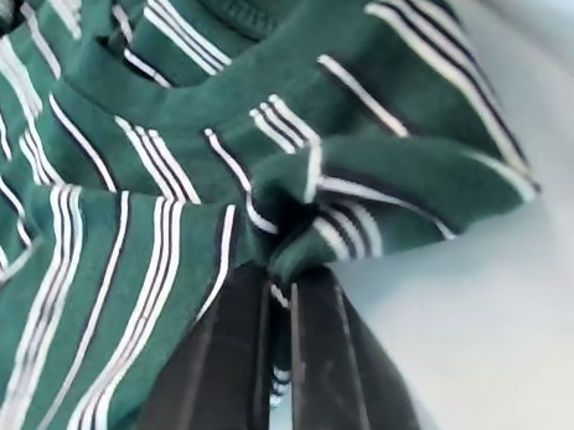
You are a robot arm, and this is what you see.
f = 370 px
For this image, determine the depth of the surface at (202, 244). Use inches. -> 4.5 in or so.
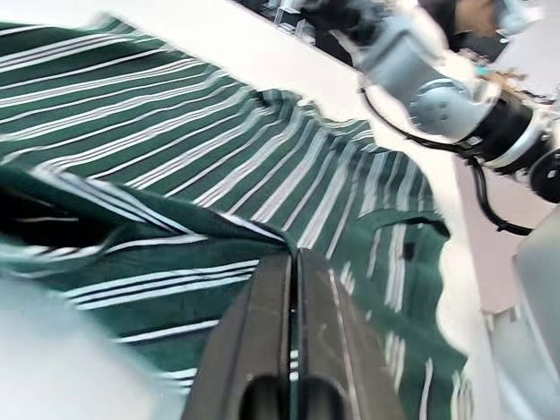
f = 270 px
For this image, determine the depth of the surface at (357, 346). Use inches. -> 2.2 in or so.
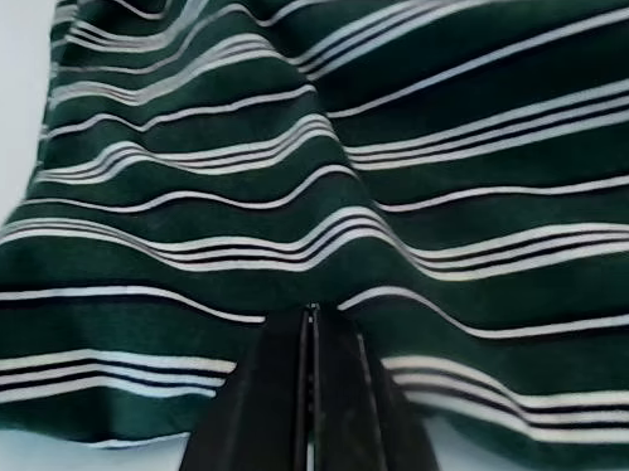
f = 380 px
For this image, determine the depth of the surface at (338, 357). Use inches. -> 2.8 in or so.
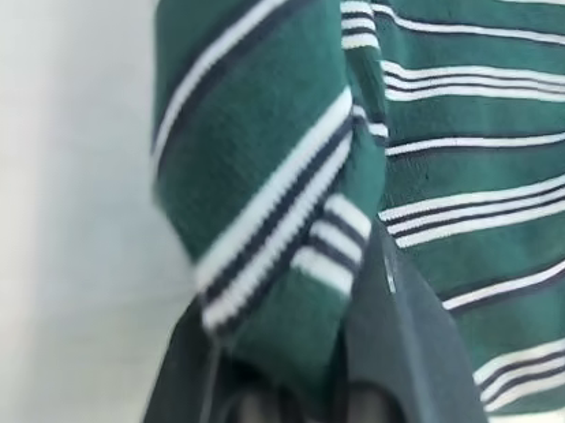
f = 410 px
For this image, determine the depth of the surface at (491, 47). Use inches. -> 5.3 in or so.
